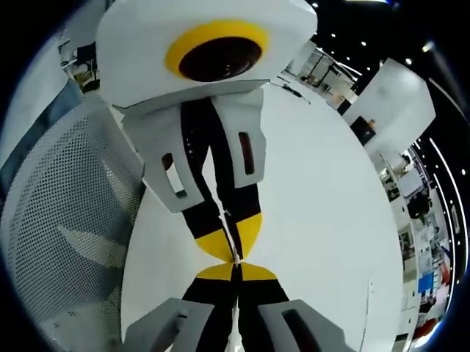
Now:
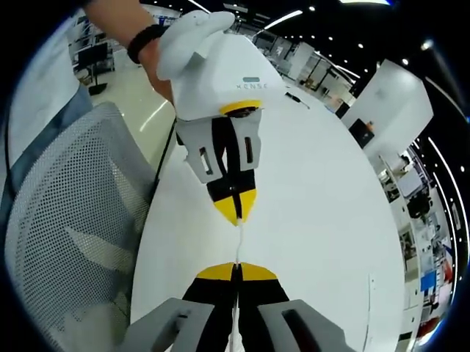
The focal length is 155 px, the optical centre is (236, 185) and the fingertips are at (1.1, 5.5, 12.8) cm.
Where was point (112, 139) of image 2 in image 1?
[100, 135]
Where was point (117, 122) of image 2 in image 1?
[104, 117]
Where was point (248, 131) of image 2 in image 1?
[247, 121]
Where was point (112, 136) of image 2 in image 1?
[100, 132]
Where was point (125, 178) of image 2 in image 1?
[115, 175]
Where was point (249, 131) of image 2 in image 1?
[248, 121]
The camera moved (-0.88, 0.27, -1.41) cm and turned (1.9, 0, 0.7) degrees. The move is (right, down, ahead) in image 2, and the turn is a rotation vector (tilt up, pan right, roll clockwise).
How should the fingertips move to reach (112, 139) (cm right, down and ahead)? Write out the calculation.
In image 1: (100, 135)
Lens distortion: too large to triangulate
Depth by eye ≈ 14.8 cm
Right of the camera ≈ -16.1 cm
Down from the camera ≈ -6.0 cm
From the fingertips = (right, down, depth) - fingertips = (-16.1, -6.0, 14.8) - (1.1, 5.5, 12.8) = (-17.2, -11.5, 2.0) cm
If I closed now, would that point be between the fingertips? no
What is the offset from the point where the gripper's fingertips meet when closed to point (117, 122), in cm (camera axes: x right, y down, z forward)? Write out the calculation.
In image 1: (104, 117)
Lens distortion: too large to triangulate
Depth by eye ≈ 14.9 cm
Right of the camera ≈ -15.9 cm
Down from the camera ≈ -8.4 cm
From the fingertips = (right, down, depth) - fingertips = (-15.9, -8.4, 14.9) - (1.1, 5.5, 12.8) = (-17.0, -13.9, 2.1) cm
If I closed now, would that point be between the fingertips? no
